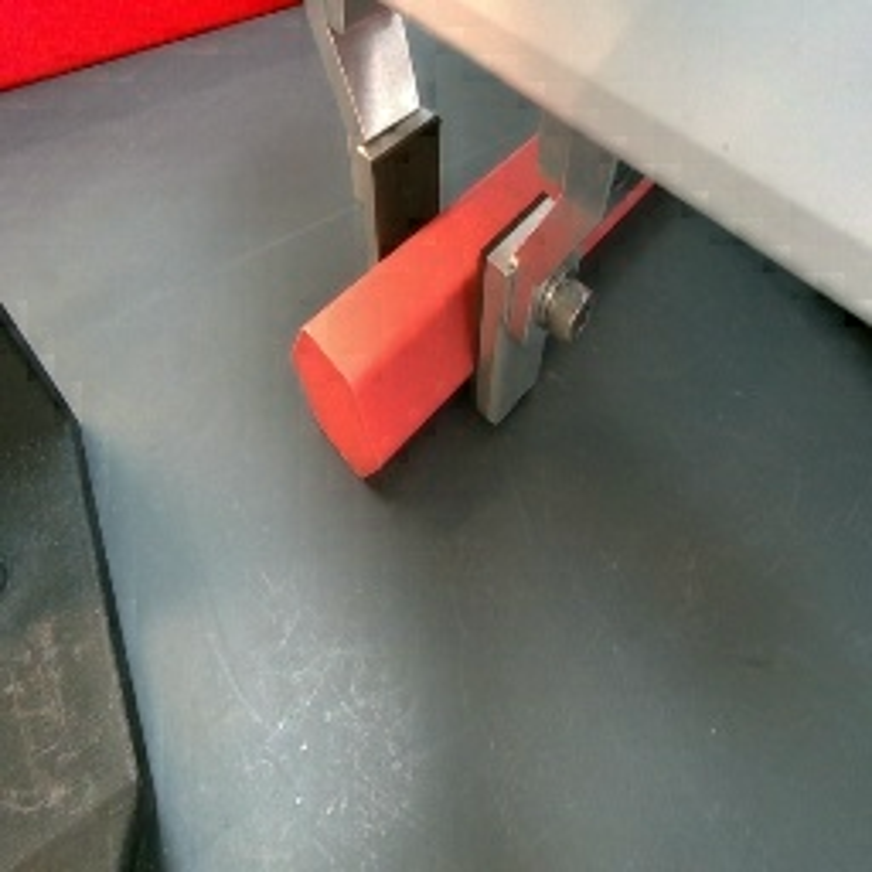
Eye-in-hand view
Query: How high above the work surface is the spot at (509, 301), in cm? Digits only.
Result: 3
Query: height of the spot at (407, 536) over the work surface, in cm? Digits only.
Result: 0
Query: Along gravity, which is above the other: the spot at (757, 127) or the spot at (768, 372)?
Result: spot at (757, 127)
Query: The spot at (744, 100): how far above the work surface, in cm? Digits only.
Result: 8
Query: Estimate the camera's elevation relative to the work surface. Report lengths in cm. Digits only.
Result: 12
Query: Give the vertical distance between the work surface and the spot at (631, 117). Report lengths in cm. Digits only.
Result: 8
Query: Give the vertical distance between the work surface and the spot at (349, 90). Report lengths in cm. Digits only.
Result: 5
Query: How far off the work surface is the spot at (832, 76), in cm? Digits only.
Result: 9
